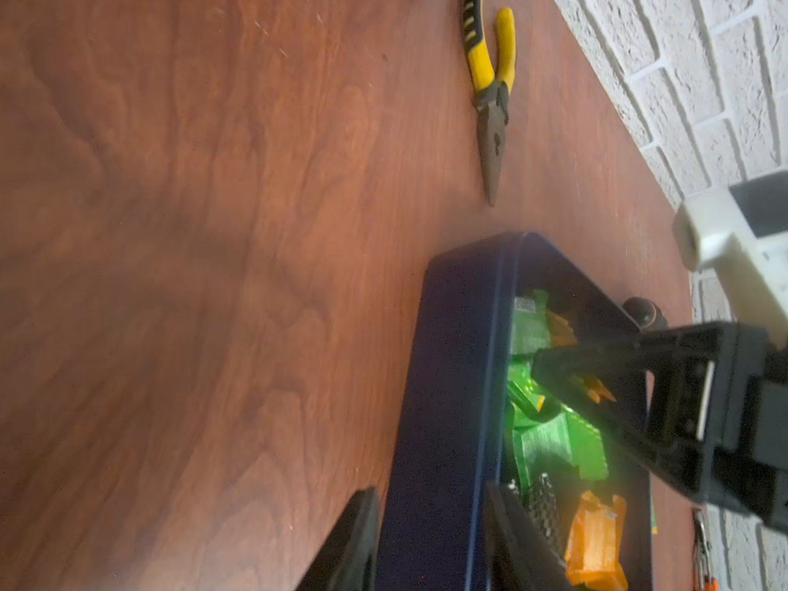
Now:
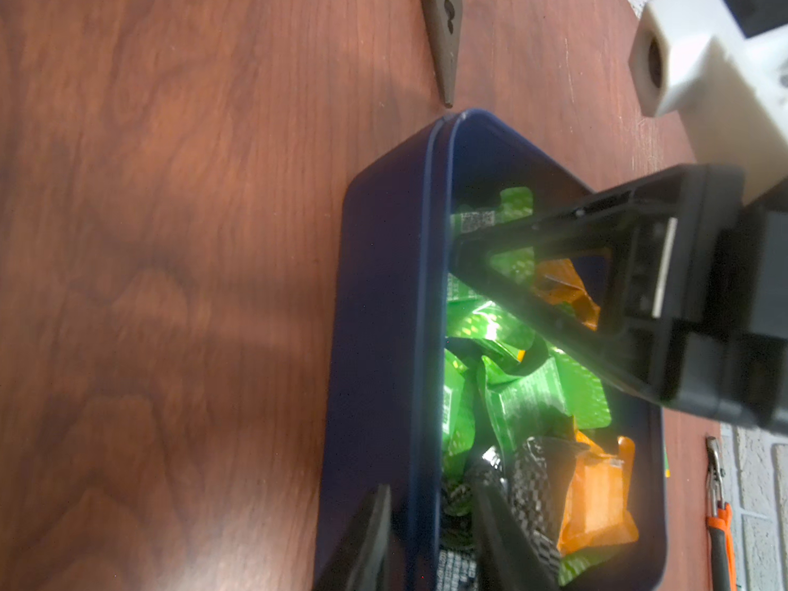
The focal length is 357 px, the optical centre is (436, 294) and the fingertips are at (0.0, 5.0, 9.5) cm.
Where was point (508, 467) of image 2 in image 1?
[524, 498]
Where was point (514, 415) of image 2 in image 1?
[531, 454]
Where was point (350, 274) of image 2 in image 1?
[426, 323]
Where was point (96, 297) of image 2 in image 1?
[281, 323]
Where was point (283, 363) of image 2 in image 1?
[376, 382]
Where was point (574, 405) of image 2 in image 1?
[579, 457]
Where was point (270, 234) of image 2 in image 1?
[375, 290]
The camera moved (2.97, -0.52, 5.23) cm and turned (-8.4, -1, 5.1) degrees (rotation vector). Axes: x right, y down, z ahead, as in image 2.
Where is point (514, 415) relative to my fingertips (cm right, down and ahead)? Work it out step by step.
Same point in image 1: (531, 454)
Lens distortion: small, but non-square pixels can throw off triangulation
Estimated depth ≈ 17.1 cm
Right of the camera ≈ 3.8 cm
Down from the camera ≈ 5.4 cm
Offset = (right, down, depth) - fingertips = (3.8, 5.4, 17.1) - (0.0, 5.0, 9.5) = (3.8, 0.4, 7.6) cm
Is that point where the fingertips would close? no
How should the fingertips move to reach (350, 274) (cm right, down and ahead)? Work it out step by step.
Same point in image 1: (426, 323)
Lens distortion: small
Without the rotation = (426, 323) rotated by (8.4, 1, -5.1) degrees = (433, 271)
Parallax in x = 433 - 350 = 83 px
Pixels from centre = 433 - 436 = -3 px
Depth = (focal length · move right - pixels from centre · move ahead) / parallax = (357 · 2.97 - (-3) · 5.23) / 83 = (1060.29 - (-15.69)) / 83 = 1075.98 / 83 = 13.0 cm
Right of the camera = (x - centre x) · depth / focal length = (350 - 436) · 13.0 / 357 = -3.1 cm
Down from the camera = (y - centre y) · depth / focal length = (274 - 294) · 13.0 / 357 = -0.7 cm
Offset = (right, down, depth) - fingertips = (-3.1, -0.7, 13.0) - (0.0, 5.0, 9.5) = (-3.1, -5.7, 3.5) cm
Is that point where the fingertips would close? no
